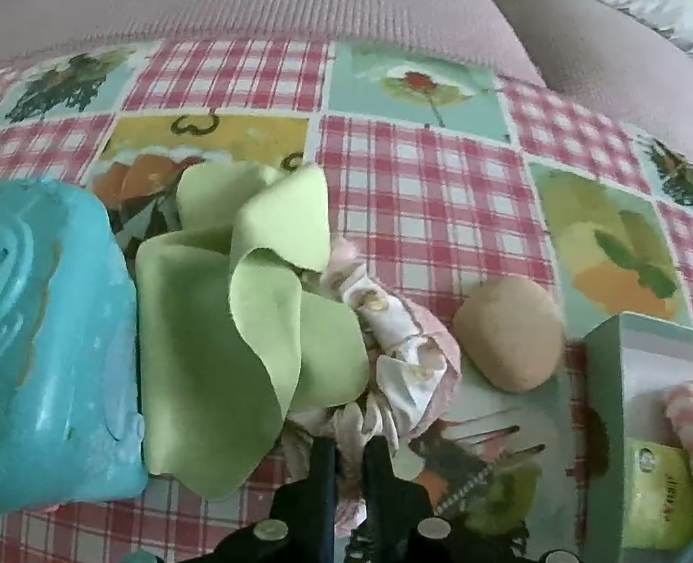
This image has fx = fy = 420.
Question: Are the camera and the spot at pixel <402, 77> separated by more than 50 centimetres? (yes/no)
Answer: No.

Question: ok so the green cloth @ <237, 323> and the frilly scrunchie @ <400, 343>, which one is further away from the camera in this shot
Answer: The frilly scrunchie.

Question: So how far away from us is the spot at pixel <387, 412> in this picture?
Answer: 11.9 centimetres.

Question: which one is more distant the spot at pixel <536, 347> or the spot at pixel <251, 162>
Answer: The spot at pixel <251, 162>.

